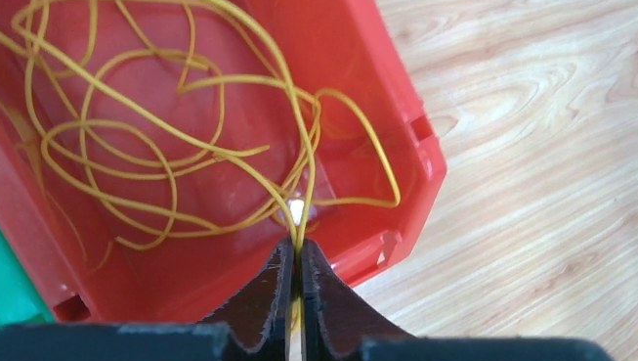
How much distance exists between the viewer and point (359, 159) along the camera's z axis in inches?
6.75

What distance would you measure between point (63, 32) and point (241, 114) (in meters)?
0.078

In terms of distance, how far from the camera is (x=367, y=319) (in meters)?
0.080

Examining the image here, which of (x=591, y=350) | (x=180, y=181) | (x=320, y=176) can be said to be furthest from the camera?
(x=320, y=176)

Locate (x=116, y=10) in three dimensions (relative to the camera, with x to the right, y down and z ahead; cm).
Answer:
(-8.4, -7.0, 17.3)

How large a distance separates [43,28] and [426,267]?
208 mm

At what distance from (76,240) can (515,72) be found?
24.0 centimetres

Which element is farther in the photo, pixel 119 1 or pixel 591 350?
pixel 119 1

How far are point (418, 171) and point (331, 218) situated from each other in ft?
0.230

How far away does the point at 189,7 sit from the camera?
0.184 metres

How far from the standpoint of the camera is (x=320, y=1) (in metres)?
0.140

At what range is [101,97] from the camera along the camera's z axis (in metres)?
0.171

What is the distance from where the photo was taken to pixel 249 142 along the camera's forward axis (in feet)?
0.638

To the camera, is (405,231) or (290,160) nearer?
(405,231)

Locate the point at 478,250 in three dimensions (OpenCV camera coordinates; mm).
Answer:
(90, 40, 242)

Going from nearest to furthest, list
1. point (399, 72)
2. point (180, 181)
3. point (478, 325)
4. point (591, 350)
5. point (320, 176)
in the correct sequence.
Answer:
point (591, 350) < point (399, 72) < point (180, 181) < point (320, 176) < point (478, 325)

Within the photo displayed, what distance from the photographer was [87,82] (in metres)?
0.168

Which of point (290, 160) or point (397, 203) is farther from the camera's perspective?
point (290, 160)

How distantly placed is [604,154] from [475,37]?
4.68 inches

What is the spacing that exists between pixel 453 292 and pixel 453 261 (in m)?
0.017

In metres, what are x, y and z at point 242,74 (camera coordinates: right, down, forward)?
(-0.035, -0.048, 0.192)

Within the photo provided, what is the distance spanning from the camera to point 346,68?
0.146m

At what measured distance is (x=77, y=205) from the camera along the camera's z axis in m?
0.149
